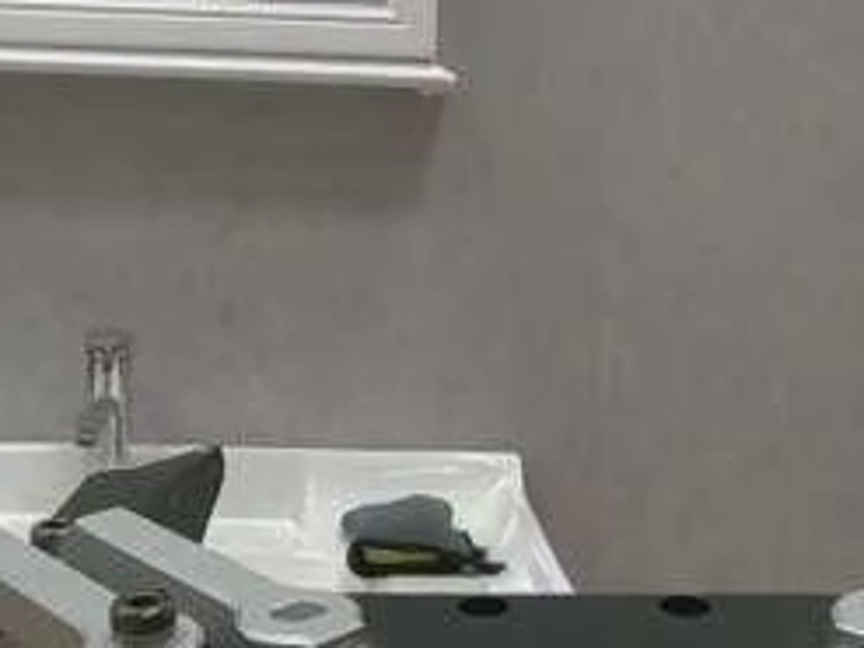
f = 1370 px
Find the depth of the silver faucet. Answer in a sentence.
It's 126.9 cm away.
